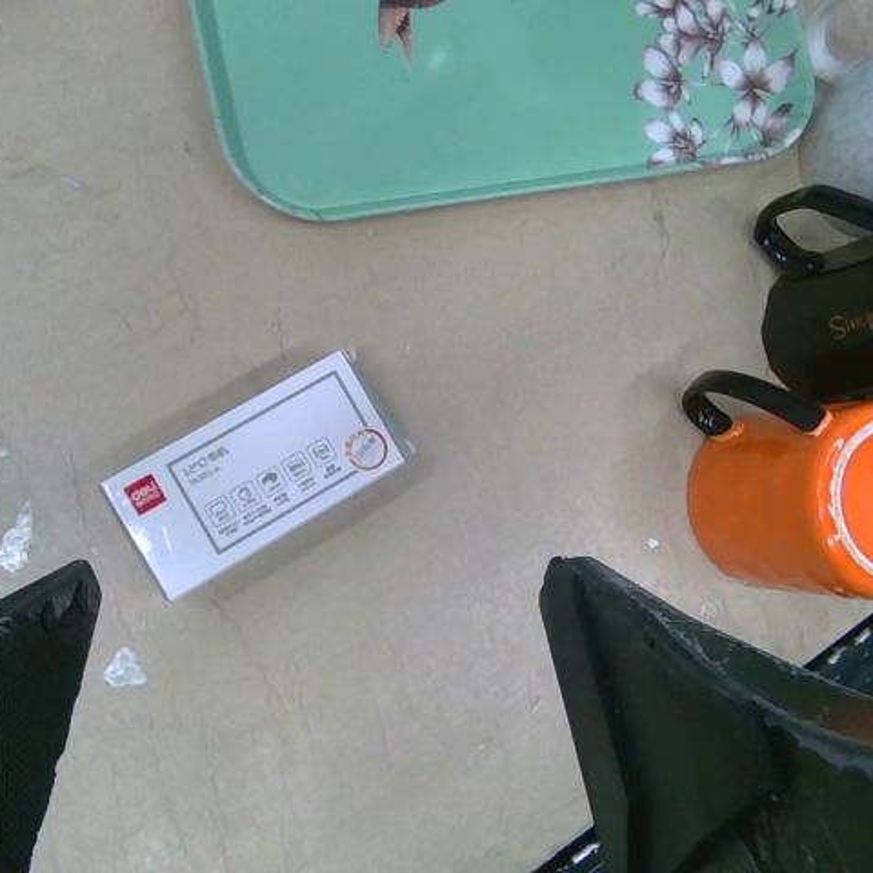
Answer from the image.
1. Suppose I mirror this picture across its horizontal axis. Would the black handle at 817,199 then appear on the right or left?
right
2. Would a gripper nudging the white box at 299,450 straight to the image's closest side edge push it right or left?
left
